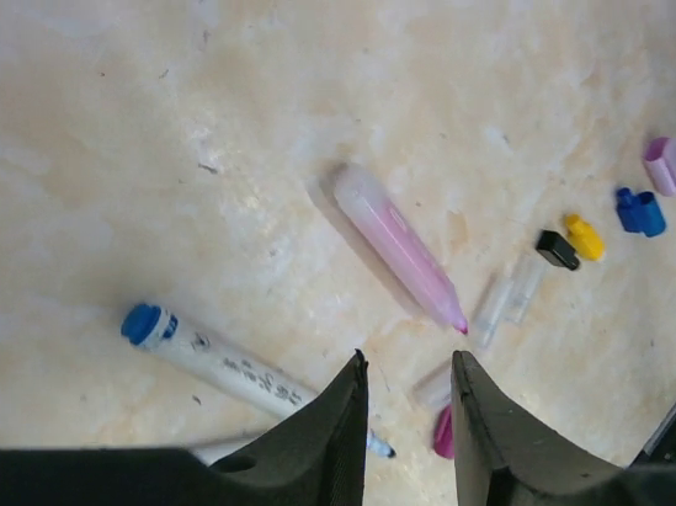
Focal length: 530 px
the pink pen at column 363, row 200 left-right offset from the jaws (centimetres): 2.1 left
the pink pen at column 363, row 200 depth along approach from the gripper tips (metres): 0.090
